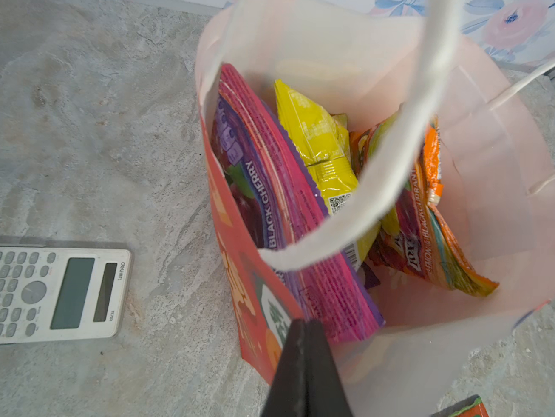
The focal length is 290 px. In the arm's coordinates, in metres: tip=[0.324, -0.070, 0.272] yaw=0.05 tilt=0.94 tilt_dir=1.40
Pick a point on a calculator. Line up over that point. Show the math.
Calculator: pixel (18, 290)
Going straight down, the gripper lands at: (238, 322)
Offset right in the picture ≈ -0.203 m
Offset up in the picture ≈ 0.028 m
Picture right, in the arm's axes = (cos(yaw), sin(yaw)) = (cos(0.05), sin(0.05)) = (0.999, 0.050)
Picture up, in the arm's axes = (-sin(yaw), cos(yaw)) = (-0.050, 0.999)
Move = offset right * picture right + offset up * picture up = -0.203 * (0.999, 0.050) + 0.028 * (-0.050, 0.999) = (-0.204, 0.018) m
New position = tip + move = (0.324, -0.070) + (-0.204, 0.018) = (0.120, -0.052) m
Length of the move = sqrt((-0.204)^2 + 0.018^2) = 0.205 m
Already lined up (within 0.02 m)? 0.205 >= 0.02, so no
